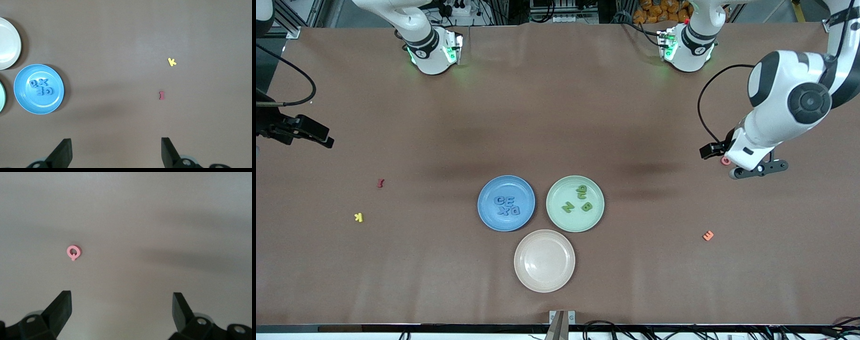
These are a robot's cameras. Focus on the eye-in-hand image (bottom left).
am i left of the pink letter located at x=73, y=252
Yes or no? no
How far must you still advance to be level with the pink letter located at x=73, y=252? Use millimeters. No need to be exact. around 254 millimeters
